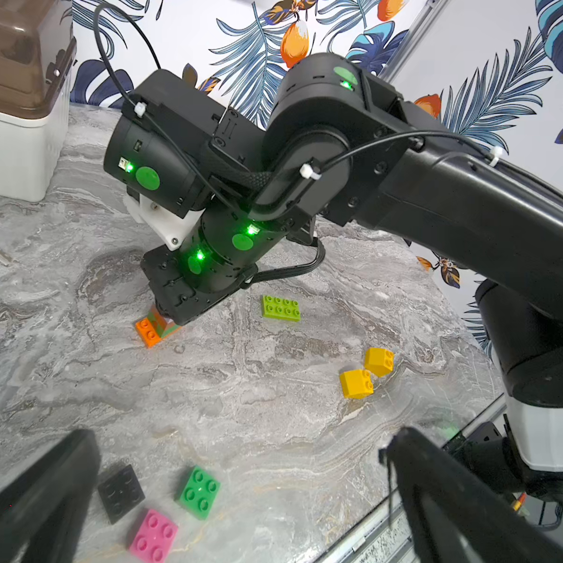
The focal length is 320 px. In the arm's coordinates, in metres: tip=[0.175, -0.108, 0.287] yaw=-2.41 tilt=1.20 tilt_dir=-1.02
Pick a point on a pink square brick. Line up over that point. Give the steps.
Pink square brick: pixel (151, 547)
Where the gripper would land: (124, 512)
Offset right in the image ≈ 0.028 m
Offset up in the image ≈ -0.023 m
Image right, in the arm's axes = (cos(yaw), sin(yaw)) = (cos(-2.41), sin(-2.41)) = (-0.744, -0.668)
Image up, in the arm's axes = (-sin(yaw), cos(yaw)) = (0.668, -0.744)
Move = offset right * image right + offset up * image up = 0.028 * (-0.744, -0.668) + (-0.023) * (0.668, -0.744) = (-0.036, -0.002) m
New position = tip + move = (0.175, -0.108) + (-0.036, -0.002) = (0.139, -0.110) m
Length of the move = sqrt((-0.036)^2 + (-0.002)^2) = 0.036 m
Lined up to begin with (within 0.02 m)? 0.036 >= 0.02, so no
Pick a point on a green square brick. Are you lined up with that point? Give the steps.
Green square brick: pixel (201, 490)
Where the gripper would land: (124, 512)
Offset right in the image ≈ 0.069 m
Offset up in the image ≈ 0.019 m
Image right, in the arm's axes = (cos(yaw), sin(yaw)) = (cos(-2.41), sin(-2.41)) = (-0.744, -0.668)
Image up, in the arm's axes = (-sin(yaw), cos(yaw)) = (0.668, -0.744)
Move = offset right * image right + offset up * image up = 0.069 * (-0.744, -0.668) + 0.019 * (0.668, -0.744) = (-0.039, -0.060) m
New position = tip + move = (0.175, -0.108) + (-0.039, -0.060) = (0.136, -0.168) m
Length of the move = sqrt((-0.039)^2 + (-0.060)^2) = 0.072 m
Lined up (within 0.02 m)? 0.072 >= 0.02, so no
